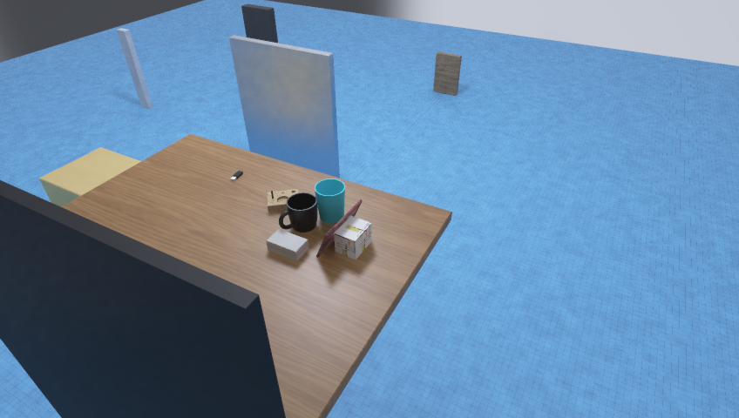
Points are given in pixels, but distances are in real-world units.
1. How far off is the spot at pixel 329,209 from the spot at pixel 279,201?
about 159 mm
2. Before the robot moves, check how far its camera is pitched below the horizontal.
about 37°
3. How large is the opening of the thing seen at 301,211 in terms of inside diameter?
about 65 mm
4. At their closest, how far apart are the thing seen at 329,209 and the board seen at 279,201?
about 55 mm
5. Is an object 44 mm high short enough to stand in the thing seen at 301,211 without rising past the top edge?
yep
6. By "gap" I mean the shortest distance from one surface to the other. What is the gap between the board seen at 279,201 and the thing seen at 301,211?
about 34 mm
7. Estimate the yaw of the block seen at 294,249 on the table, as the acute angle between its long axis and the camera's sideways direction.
about 28°
